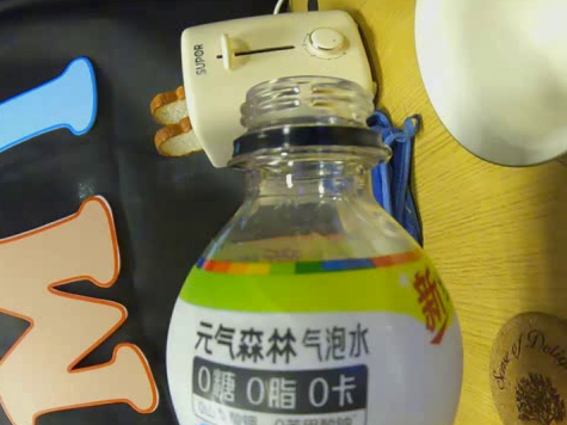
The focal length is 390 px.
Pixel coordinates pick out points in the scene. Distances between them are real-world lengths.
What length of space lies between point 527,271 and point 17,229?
736 millimetres

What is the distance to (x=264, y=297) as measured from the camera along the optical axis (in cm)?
6.4

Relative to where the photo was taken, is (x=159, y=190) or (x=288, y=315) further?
(x=159, y=190)

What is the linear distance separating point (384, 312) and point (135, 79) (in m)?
0.70

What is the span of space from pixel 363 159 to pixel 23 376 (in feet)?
2.38

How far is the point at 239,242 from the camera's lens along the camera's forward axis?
0.08 meters

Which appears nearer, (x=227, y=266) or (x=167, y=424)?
(x=227, y=266)

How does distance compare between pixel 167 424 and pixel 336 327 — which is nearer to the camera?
pixel 336 327

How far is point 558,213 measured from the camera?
0.15 metres

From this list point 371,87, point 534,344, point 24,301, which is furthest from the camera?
point 24,301

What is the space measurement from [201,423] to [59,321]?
2.064 feet

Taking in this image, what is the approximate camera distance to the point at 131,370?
1.823 ft

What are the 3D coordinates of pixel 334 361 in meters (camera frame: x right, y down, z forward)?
(0.008, 0.027, 0.056)

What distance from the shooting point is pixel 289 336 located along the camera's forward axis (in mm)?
59

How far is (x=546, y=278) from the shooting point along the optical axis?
0.17m

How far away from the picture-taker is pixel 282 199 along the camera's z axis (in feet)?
0.27

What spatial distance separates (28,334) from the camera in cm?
53.2

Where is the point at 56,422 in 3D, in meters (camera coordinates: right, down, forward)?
(-0.439, 0.393, 0.513)

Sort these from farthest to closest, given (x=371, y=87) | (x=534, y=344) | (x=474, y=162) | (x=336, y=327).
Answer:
(x=371, y=87) → (x=474, y=162) → (x=534, y=344) → (x=336, y=327)

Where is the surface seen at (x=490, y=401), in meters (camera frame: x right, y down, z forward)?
(0.152, 0.153, 0.218)

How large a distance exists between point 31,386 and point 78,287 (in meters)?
0.23

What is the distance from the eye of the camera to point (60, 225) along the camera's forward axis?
1.934 feet

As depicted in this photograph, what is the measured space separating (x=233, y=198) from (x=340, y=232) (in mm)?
585
